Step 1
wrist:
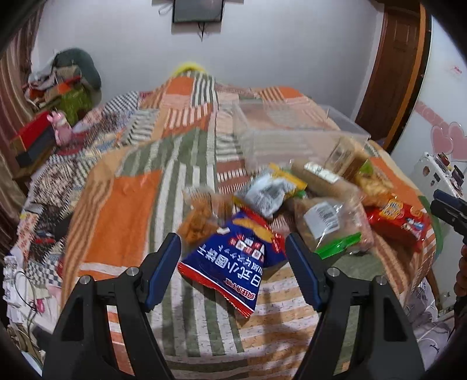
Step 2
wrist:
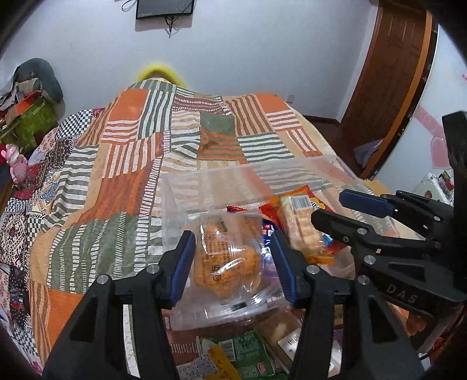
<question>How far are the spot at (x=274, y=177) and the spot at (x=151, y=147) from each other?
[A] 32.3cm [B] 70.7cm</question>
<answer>[A]</answer>
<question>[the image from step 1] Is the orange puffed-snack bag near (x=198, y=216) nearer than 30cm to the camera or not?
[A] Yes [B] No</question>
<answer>[A]</answer>
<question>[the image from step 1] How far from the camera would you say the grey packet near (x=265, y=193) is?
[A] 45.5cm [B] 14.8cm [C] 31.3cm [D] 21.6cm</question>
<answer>[D]</answer>
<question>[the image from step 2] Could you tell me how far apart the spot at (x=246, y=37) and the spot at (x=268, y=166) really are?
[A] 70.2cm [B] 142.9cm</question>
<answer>[B]</answer>
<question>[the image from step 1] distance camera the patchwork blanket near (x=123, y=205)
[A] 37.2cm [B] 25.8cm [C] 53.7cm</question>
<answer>[B]</answer>
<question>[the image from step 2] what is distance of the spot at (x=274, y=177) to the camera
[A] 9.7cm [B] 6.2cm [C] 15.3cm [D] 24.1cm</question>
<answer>[D]</answer>
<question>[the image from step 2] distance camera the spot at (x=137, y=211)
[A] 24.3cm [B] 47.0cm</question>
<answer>[A]</answer>
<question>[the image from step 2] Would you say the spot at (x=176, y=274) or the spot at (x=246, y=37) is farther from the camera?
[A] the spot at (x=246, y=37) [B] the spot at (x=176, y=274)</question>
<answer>[A]</answer>
